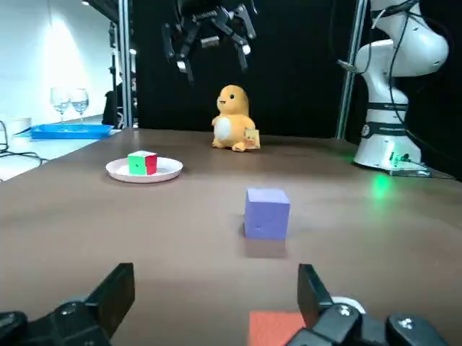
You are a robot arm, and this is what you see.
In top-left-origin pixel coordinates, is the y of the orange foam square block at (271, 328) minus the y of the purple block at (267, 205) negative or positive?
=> positive
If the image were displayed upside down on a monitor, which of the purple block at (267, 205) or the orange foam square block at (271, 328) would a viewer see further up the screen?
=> the orange foam square block
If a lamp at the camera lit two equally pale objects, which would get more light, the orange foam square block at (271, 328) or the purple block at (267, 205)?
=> the orange foam square block
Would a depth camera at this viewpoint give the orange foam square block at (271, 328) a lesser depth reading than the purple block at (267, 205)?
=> yes
